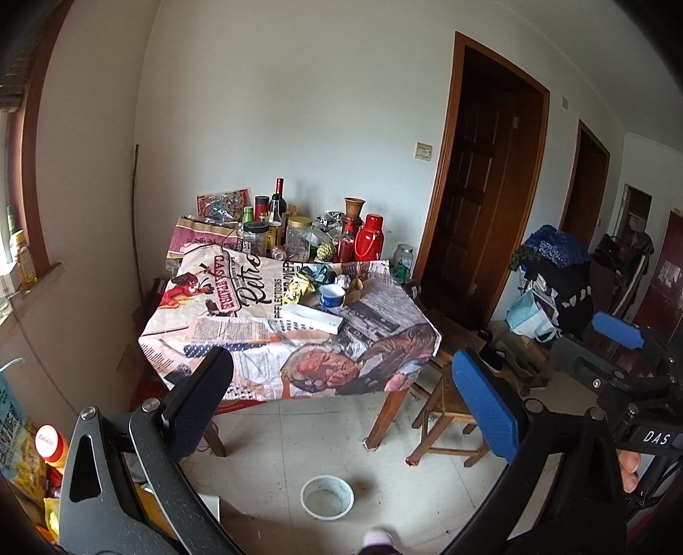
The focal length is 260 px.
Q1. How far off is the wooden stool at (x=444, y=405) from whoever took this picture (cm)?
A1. 80.5

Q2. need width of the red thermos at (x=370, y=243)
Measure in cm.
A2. 11.1

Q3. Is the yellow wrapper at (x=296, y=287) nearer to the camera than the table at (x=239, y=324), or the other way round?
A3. table

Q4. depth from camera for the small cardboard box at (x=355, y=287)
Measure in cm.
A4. 83.4

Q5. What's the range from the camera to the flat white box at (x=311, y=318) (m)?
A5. 0.660

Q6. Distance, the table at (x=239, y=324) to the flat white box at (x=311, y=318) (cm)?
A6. 18.6

